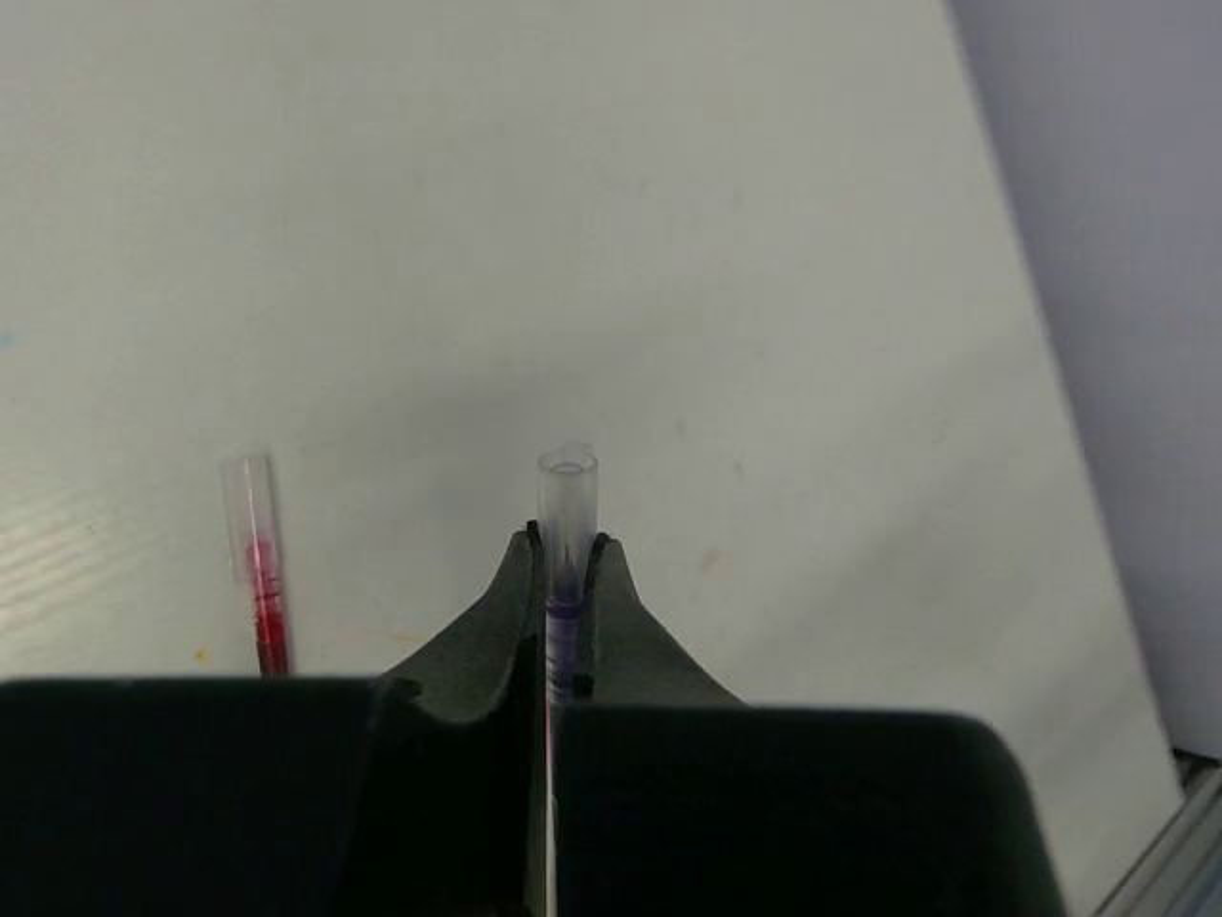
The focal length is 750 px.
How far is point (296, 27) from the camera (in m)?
0.294
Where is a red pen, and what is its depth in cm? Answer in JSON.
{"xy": [249, 472], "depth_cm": 27.6}
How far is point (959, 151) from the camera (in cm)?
48.3
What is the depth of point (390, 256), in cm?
30.6
